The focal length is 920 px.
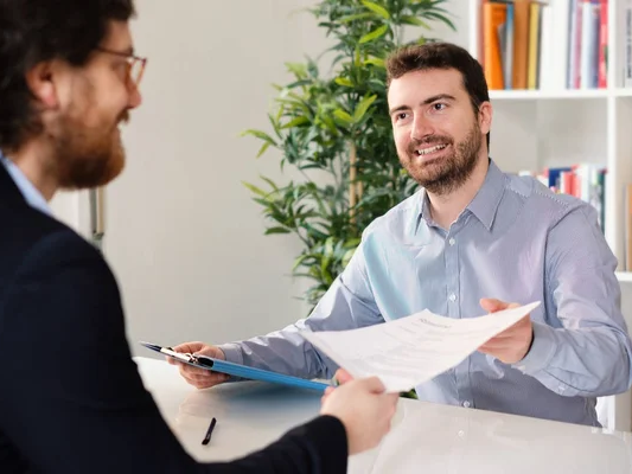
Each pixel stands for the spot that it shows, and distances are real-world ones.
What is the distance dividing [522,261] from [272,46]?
2284 mm

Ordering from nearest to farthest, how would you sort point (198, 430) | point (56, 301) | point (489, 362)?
point (56, 301), point (198, 430), point (489, 362)

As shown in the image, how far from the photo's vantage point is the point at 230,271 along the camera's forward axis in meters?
3.81

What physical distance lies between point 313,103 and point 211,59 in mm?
638

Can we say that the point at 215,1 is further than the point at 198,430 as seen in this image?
Yes

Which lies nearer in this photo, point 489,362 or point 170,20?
point 489,362

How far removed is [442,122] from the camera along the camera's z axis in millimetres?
2135

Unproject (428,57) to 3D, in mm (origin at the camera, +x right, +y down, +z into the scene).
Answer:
(264, -420, 2149)

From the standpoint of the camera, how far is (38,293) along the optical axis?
0.76m

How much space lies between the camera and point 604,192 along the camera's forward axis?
9.30 feet

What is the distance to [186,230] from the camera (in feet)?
11.8

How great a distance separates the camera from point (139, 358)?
1.91 m

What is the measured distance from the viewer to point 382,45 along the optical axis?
3.14m

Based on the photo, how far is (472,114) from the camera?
2.16 meters

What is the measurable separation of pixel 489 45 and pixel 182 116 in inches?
47.3

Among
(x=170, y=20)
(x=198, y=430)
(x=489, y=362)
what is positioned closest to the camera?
(x=198, y=430)

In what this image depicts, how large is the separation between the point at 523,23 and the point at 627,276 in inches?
35.1

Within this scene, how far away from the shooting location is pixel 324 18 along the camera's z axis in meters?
4.07

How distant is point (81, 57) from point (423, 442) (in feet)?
2.55

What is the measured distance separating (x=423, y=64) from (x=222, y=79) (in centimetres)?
169

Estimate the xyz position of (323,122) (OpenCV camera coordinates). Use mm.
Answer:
(24, -384, 3086)

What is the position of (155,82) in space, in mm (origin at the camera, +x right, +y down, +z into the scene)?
(-594, -574, 3412)
